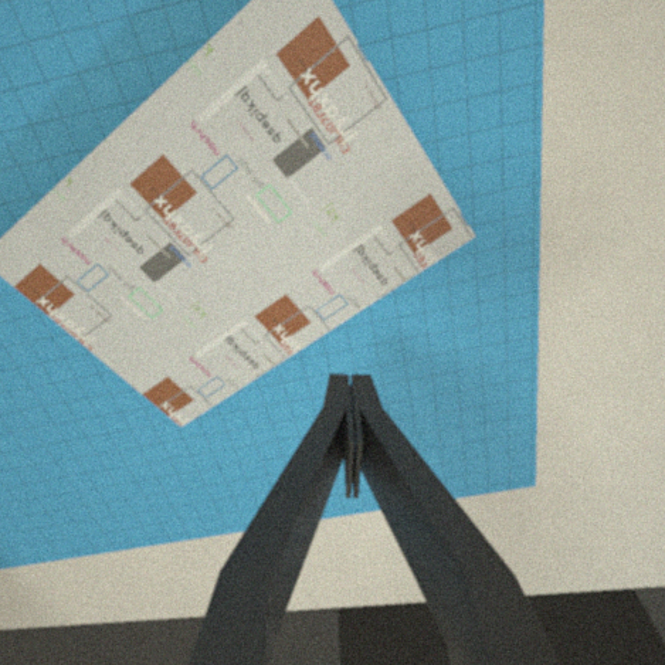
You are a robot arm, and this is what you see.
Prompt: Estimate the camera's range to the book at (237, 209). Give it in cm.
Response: It's 21.7 centimetres away.

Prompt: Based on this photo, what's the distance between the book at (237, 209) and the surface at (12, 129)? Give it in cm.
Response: The distance is about 9.9 centimetres.

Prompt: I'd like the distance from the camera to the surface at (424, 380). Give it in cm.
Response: It's roughly 28.5 centimetres from the lens.

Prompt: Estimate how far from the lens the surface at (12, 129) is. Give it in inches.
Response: Somewhere near 8.3 inches.

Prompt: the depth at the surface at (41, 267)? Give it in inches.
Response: Somewhere near 8.9 inches.

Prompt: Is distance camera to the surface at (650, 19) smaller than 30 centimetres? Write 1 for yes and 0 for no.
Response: 1

